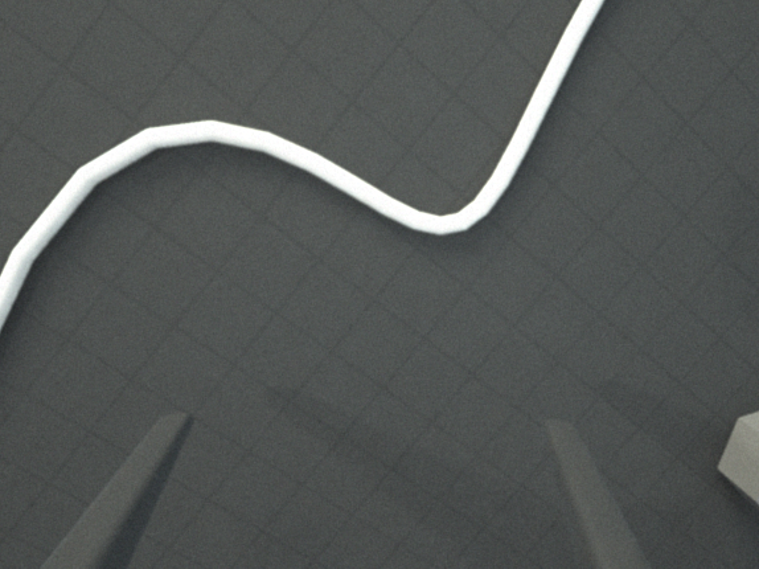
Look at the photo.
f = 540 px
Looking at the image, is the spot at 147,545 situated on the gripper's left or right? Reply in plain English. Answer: Left, judging by the image.
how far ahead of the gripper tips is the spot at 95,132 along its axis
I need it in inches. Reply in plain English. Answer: 1.3in ahead.
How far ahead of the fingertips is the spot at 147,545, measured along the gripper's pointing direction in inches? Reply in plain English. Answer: Roughly 0.3in ahead of the tips.
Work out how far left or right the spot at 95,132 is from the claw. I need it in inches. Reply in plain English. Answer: Roughly 2.6in left for the spot at 95,132.
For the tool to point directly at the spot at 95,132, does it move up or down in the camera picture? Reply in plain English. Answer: Move the hand up.
